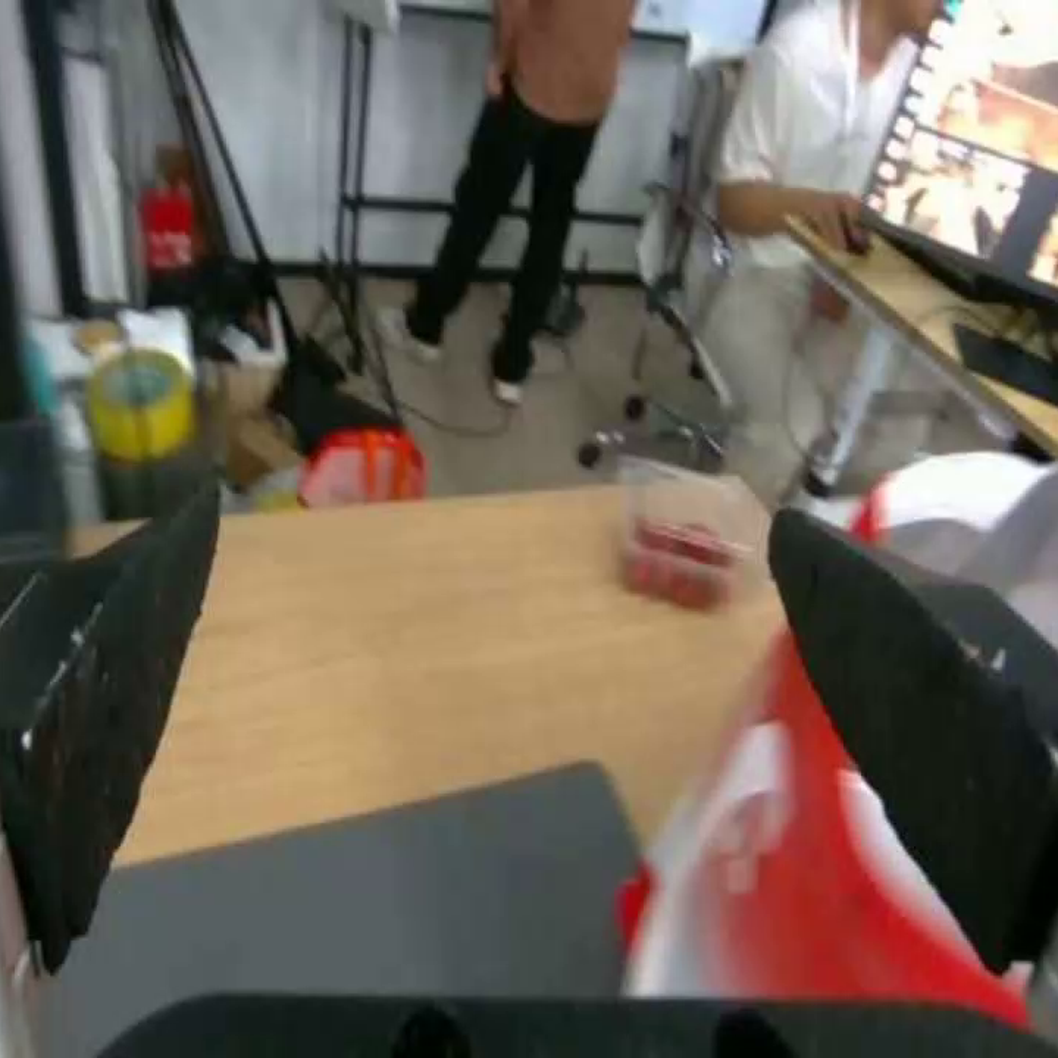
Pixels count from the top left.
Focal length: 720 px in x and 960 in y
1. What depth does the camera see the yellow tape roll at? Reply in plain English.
Maybe 36.1 inches.
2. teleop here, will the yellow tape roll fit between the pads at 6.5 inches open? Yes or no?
yes
